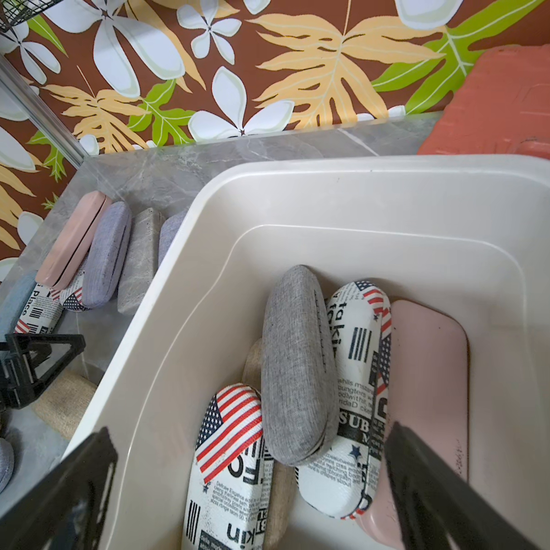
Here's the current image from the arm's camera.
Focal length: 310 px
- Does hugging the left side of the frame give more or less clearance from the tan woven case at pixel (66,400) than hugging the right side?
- Less
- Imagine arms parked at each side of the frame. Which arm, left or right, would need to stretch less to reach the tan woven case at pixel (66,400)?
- Left
